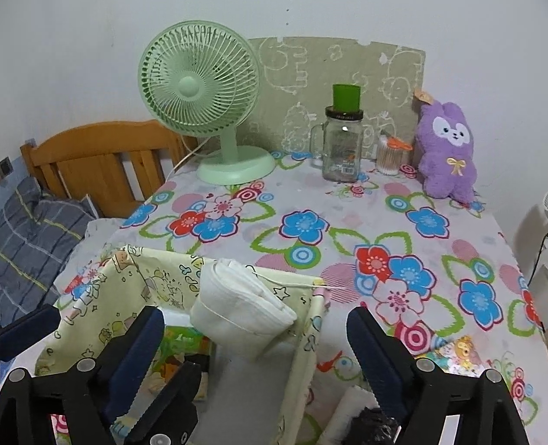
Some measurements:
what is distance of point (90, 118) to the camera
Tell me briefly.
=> The estimated depth of point (90, 118) from the camera is 69.3 centimeters.
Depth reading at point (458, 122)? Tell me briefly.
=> From the viewpoint of this photo, point (458, 122) is 44.0 centimeters away.
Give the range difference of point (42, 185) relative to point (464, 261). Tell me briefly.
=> Relative to point (464, 261), point (42, 185) is further back by 57.0 centimeters.
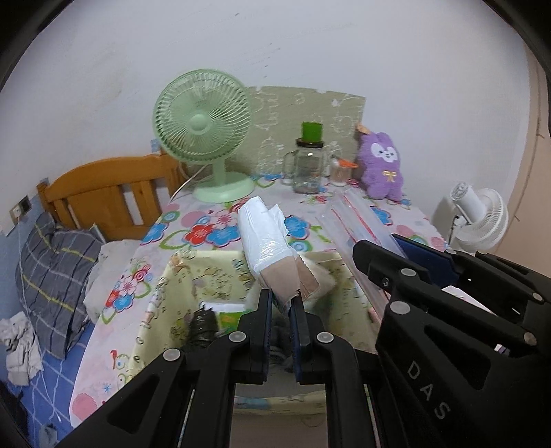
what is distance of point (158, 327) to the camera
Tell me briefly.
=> The estimated depth of point (158, 327) from the camera is 16.3 centimeters.
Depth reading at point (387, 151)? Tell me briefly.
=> From the viewpoint of this photo, point (387, 151) is 52.5 centimeters away.
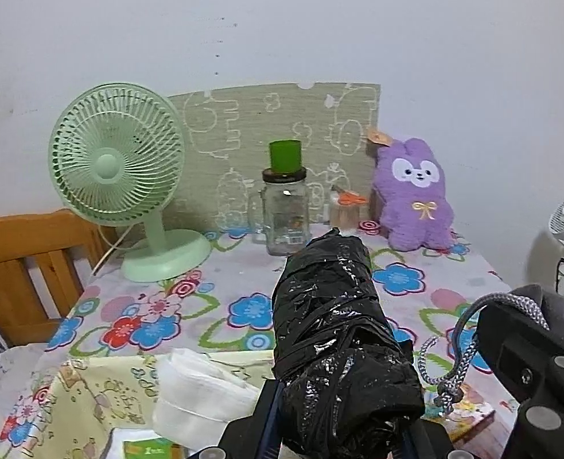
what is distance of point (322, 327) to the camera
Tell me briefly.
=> The estimated depth of point (322, 327) from the camera is 11.7 centimeters.
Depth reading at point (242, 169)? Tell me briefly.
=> From the viewpoint of this photo, point (242, 169) is 69.3 centimeters away.
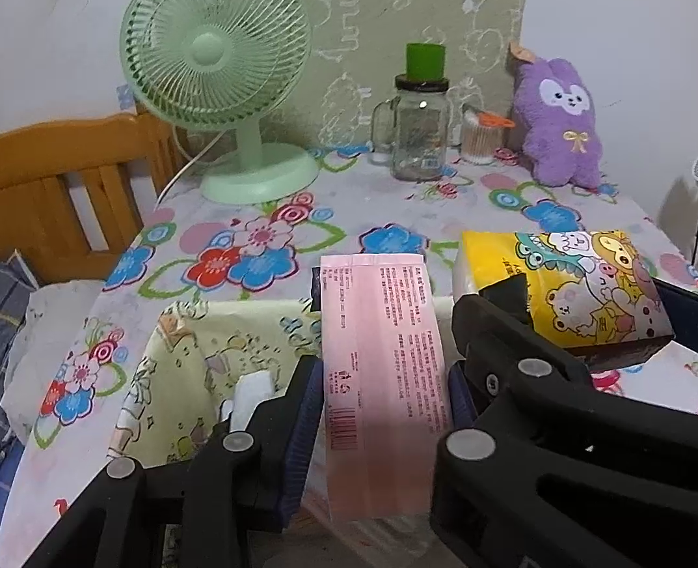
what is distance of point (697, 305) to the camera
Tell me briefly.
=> The estimated depth of point (697, 305) from the camera is 9.7 centimeters.
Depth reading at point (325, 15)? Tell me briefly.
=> From the viewpoint of this photo, point (325, 15) is 50.6 centimeters away.
